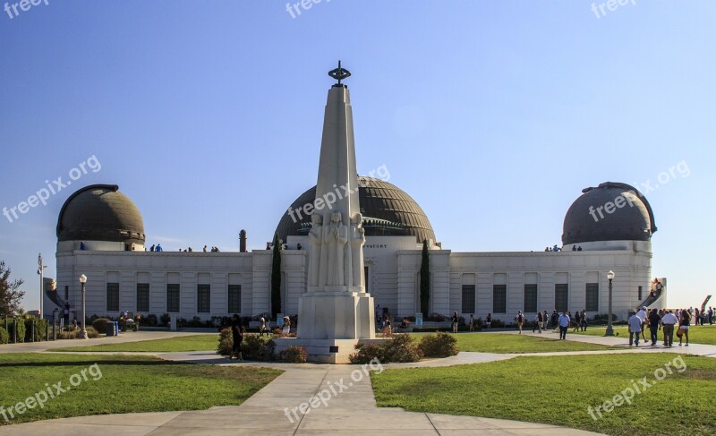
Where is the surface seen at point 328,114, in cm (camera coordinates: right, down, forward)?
(-106, -365, 2752)

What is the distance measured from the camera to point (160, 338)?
40.3 m

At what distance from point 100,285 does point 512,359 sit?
45060mm

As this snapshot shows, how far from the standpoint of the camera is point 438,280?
61.3 metres

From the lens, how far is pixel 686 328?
31.3 m

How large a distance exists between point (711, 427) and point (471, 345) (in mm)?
21741

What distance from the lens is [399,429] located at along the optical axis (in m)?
11.9

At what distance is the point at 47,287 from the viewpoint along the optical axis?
62781 millimetres

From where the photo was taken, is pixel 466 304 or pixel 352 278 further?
pixel 466 304

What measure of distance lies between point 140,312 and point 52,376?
148 ft

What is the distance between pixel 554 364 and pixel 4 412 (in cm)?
1469

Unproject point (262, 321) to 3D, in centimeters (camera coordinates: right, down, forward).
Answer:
(-555, 605, 4553)

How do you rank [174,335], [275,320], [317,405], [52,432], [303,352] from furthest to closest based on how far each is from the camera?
[275,320], [174,335], [303,352], [317,405], [52,432]

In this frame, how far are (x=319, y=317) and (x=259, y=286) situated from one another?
35882mm

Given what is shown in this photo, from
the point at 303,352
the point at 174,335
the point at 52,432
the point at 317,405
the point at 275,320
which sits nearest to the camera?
the point at 52,432

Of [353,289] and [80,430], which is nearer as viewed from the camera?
[80,430]

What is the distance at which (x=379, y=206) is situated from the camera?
70.6 m

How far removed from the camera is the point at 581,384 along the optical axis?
1681 centimetres

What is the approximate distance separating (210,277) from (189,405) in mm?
49064

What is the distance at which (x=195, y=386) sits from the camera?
1653 centimetres

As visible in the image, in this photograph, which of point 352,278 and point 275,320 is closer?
point 352,278

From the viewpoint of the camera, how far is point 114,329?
44.4 m

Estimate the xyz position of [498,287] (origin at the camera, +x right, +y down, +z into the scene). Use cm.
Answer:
(1117, 557, 6238)
